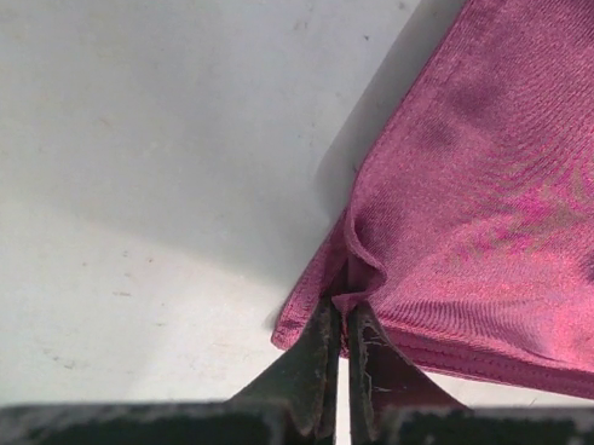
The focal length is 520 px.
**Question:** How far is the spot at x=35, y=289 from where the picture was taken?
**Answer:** Approximately 138 mm.

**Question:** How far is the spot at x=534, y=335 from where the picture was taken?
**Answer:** Approximately 161 mm.

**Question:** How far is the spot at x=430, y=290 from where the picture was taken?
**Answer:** Approximately 142 mm.

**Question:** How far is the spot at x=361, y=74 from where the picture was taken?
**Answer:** Approximately 101 mm.

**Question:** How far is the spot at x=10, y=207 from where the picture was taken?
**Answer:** Approximately 120 mm.

